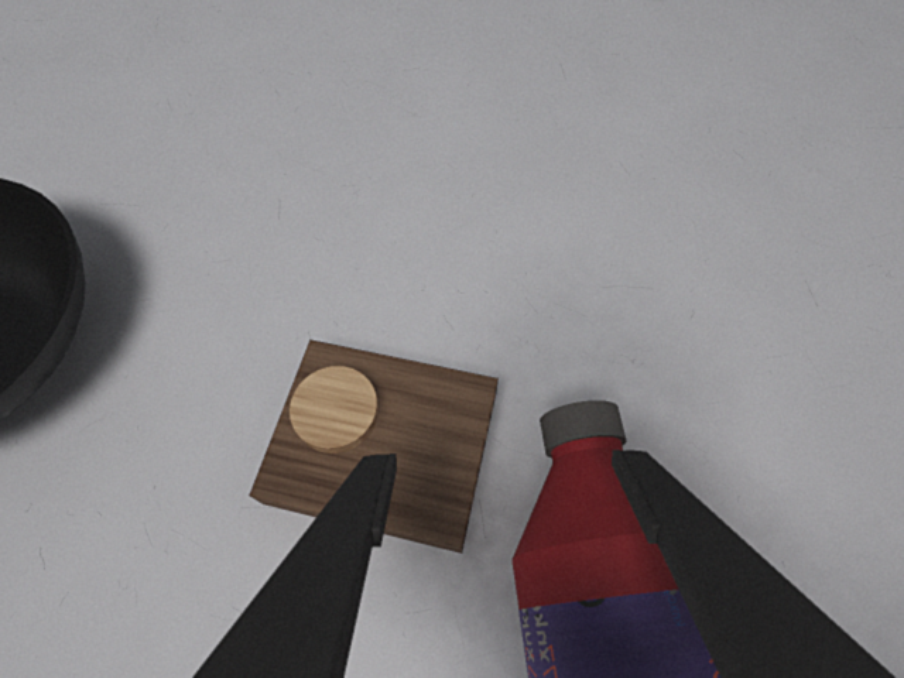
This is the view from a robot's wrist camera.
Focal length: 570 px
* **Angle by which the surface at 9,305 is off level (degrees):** 0 deg
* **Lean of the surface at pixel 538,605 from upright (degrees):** 30 deg
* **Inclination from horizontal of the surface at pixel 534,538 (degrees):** 66 deg
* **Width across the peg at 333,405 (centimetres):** 4 cm
